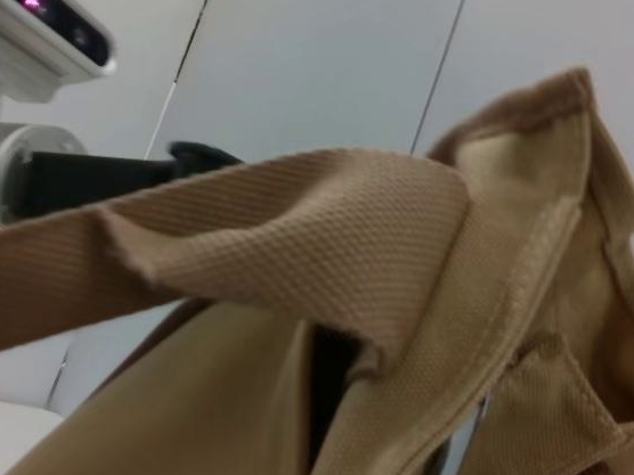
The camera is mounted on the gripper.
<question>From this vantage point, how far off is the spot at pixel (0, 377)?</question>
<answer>86.8 centimetres</answer>
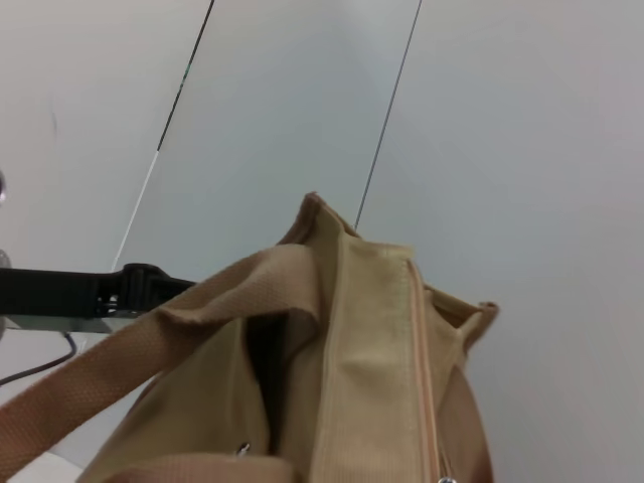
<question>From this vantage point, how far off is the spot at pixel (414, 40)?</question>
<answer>81.1 centimetres</answer>
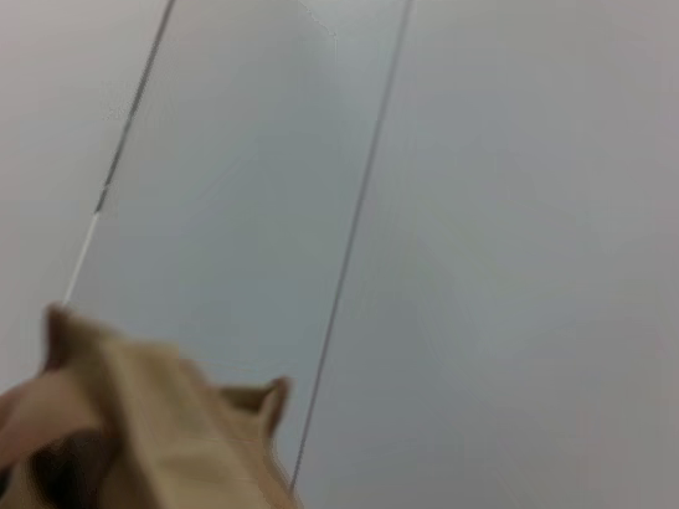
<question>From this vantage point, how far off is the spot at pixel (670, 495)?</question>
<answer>53.0 centimetres</answer>
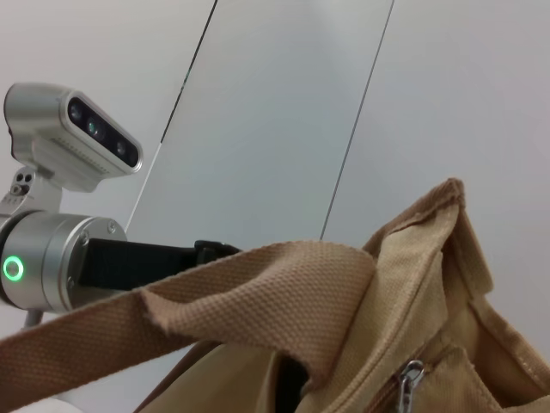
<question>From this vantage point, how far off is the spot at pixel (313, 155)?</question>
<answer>79.5 centimetres</answer>
